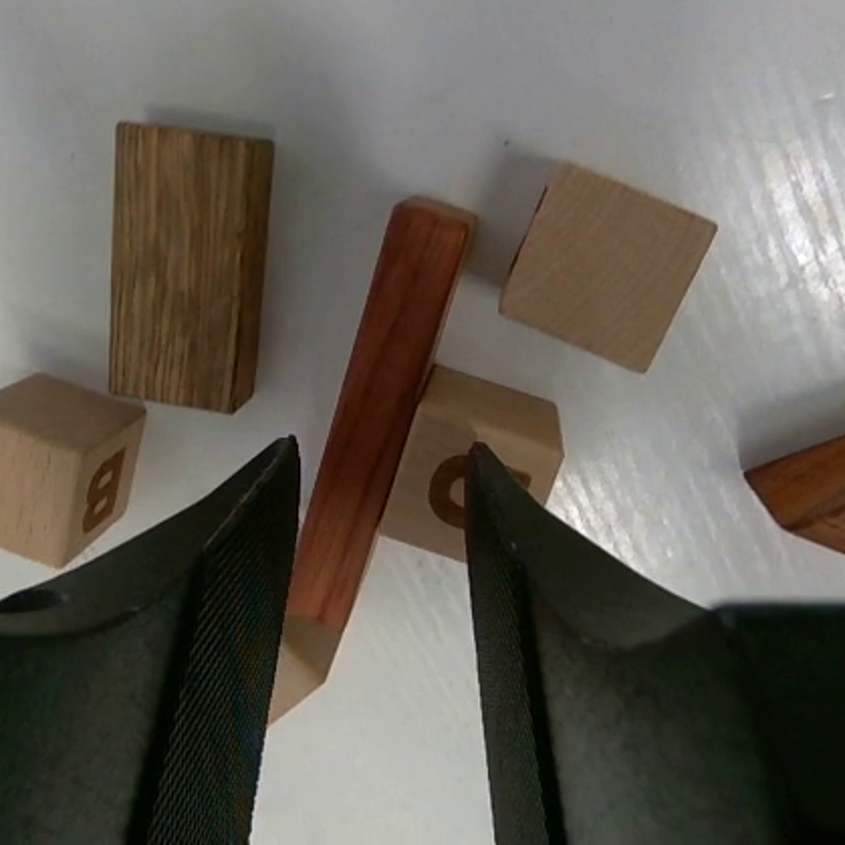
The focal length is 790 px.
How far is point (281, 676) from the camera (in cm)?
16.9
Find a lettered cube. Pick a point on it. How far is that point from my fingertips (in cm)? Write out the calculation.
Where the fingertips would meet: pixel (379, 460), depth ≈ 14.9 cm
Lettered cube: pixel (43, 456), depth ≈ 16.3 cm
Ahead = object depth - fingertip depth = 16.3 - 14.9 = 1.4 cm
Right of the fingertips ≈ -7.0 cm
Down from the fingertips ≈ 0.1 cm
Total distance = sqrt(ahead^2 + right^2 + down^2) = sqrt(1.4^2 + (-7.0)^2 + 0.1^2) = 7.1 cm
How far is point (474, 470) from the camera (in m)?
0.129
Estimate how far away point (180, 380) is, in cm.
17.1
